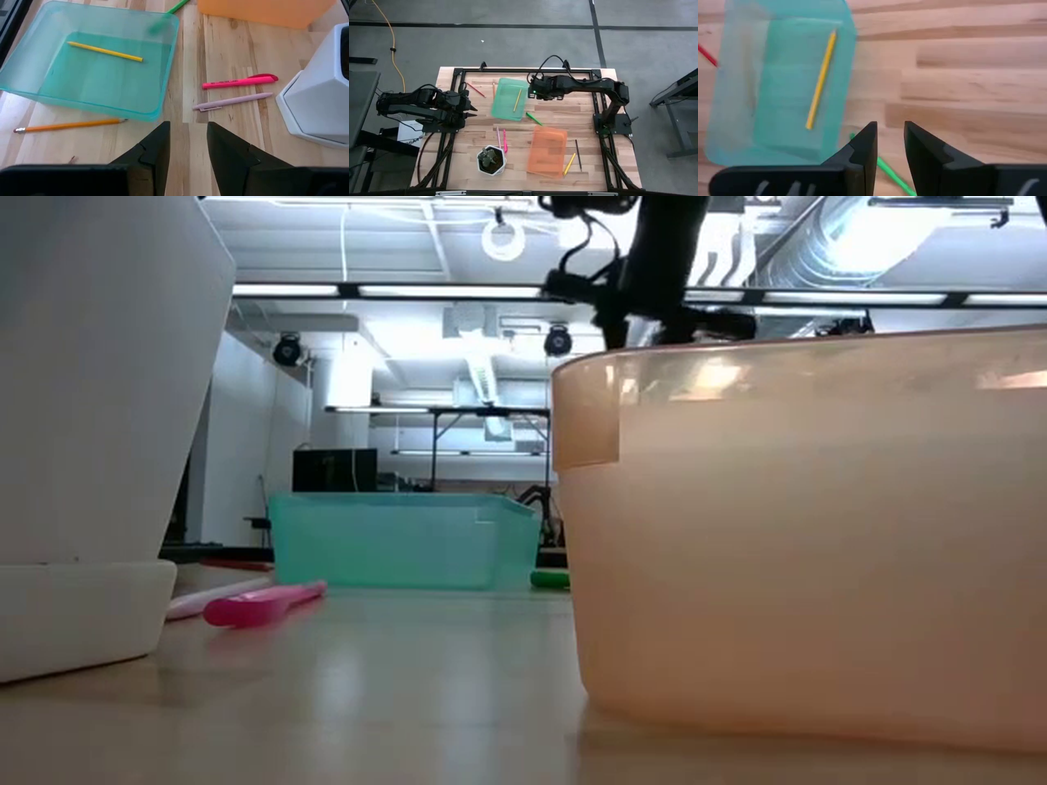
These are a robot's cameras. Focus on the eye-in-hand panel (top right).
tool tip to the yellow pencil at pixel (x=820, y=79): 0.22 m
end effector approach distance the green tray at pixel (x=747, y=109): 0.20 m
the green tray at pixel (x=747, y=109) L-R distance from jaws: 0.25 m to the left
